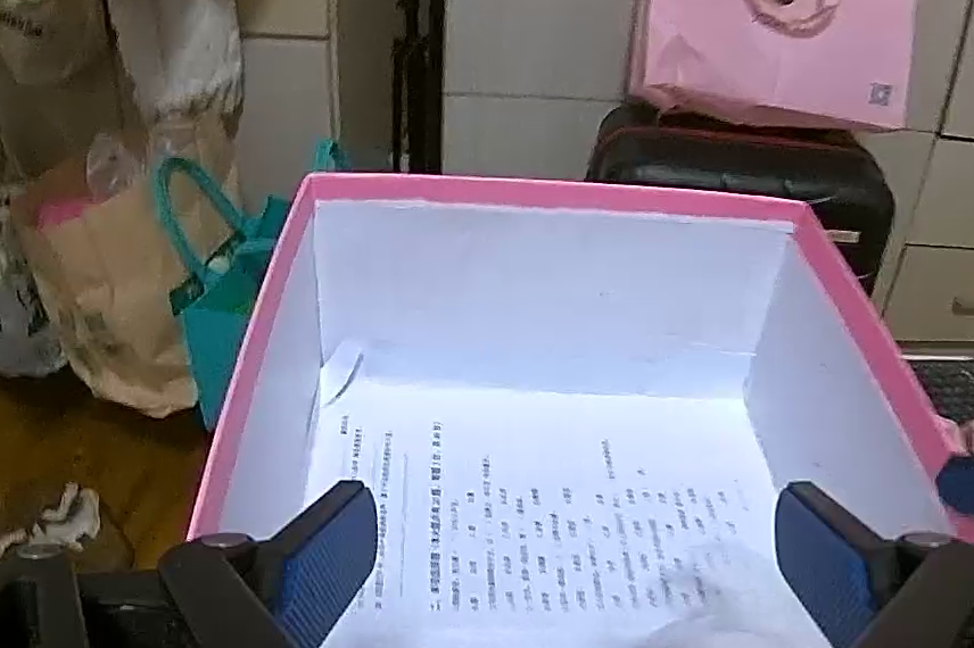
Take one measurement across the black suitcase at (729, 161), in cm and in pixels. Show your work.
Real size ~ 36.9 cm
Edges: (608, 113), (891, 227)
Size in the image = sqrt((891 - 608)**2 + (227 - 113)**2) = 305 px
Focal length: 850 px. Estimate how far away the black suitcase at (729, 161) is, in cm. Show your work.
Distance = focal length * real size / size in the image = 850 * 36.9 / 305 = 102.8 cm
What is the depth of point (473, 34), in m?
1.025
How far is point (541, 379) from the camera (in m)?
0.382
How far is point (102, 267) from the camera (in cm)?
91.5
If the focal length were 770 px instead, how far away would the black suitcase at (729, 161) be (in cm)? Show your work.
Distance = focal length * real size / size in the image = 770 * 36.9 / 305 = 93.2 cm
